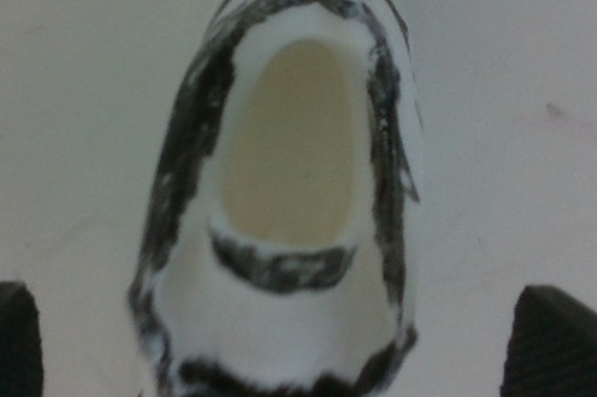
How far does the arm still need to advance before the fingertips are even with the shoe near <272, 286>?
About 0.015 m along the axis.
